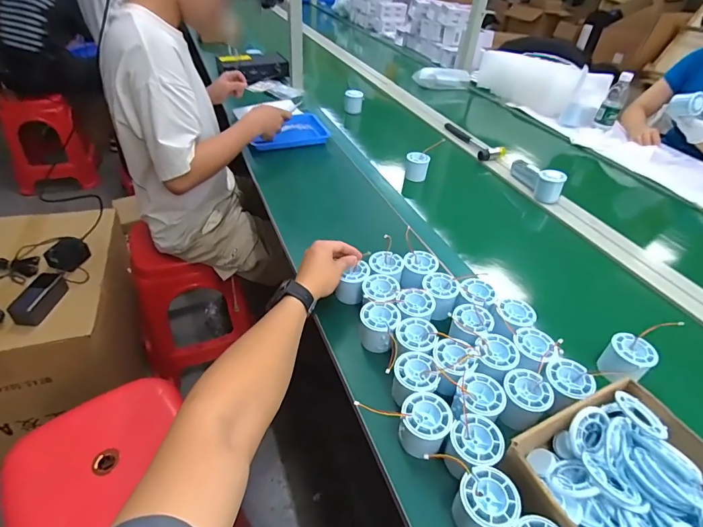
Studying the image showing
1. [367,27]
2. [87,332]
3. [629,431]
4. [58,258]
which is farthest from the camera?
[367,27]

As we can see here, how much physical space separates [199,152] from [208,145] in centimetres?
3.0

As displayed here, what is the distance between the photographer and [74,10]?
5.938 feet

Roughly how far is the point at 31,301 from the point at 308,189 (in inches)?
26.67

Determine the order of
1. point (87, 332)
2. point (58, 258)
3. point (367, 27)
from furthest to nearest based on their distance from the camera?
point (367, 27) → point (58, 258) → point (87, 332)

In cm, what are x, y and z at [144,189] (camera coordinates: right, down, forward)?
(-51.6, -18.3, 98.6)

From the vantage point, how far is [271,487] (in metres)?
1.095

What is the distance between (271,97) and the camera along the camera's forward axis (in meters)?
1.296

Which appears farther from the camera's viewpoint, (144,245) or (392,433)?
(144,245)

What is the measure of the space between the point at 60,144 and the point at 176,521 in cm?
236.5

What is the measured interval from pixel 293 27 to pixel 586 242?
3.460ft

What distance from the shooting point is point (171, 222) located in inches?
39.76

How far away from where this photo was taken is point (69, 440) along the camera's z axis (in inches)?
28.03

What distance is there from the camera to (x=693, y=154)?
1203 mm

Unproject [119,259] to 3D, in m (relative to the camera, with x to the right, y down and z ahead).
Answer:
(-0.692, -0.011, 1.182)

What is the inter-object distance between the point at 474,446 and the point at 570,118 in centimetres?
124.2

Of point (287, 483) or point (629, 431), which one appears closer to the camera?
point (629, 431)

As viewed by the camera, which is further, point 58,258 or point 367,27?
point 367,27

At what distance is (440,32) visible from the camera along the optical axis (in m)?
1.803

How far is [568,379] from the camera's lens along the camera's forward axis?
488 mm

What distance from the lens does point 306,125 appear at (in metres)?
1.148

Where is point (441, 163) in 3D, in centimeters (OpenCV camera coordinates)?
(41.8, -46.5, 184.7)

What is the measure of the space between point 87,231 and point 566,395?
1.245 meters
